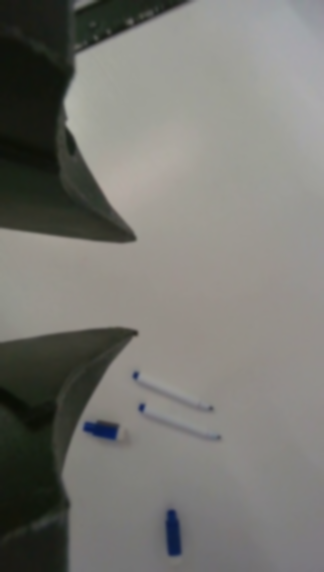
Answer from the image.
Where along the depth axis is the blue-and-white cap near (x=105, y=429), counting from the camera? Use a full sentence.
The range from the camera to the blue-and-white cap near (x=105, y=429) is 27.7 cm.
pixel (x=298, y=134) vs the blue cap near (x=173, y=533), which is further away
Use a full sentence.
Comparing how far pixel (x=298, y=134) and the blue cap near (x=173, y=533) are from the camera, the farther is pixel (x=298, y=134).
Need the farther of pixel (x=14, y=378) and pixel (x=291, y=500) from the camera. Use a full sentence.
Seen from the camera, of pixel (x=14, y=378) and pixel (x=291, y=500) the further one is pixel (x=291, y=500).
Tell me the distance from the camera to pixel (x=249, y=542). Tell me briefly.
The range from the camera to pixel (x=249, y=542) is 27.8 cm.
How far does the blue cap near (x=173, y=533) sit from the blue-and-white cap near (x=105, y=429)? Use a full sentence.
Taking depth into account, the blue-and-white cap near (x=105, y=429) and the blue cap near (x=173, y=533) are 11.5 cm apart.
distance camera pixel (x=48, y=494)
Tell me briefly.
The camera depth at pixel (x=48, y=494) is 3.5 cm.
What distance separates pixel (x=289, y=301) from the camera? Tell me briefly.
Pixel (x=289, y=301) sits 31.4 cm from the camera.
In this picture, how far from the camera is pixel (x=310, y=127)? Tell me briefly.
Pixel (x=310, y=127) appears at a camera distance of 34.7 cm.
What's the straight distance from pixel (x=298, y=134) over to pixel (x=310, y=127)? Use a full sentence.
The segment joining pixel (x=298, y=134) and pixel (x=310, y=127) has a length of 1.8 cm.
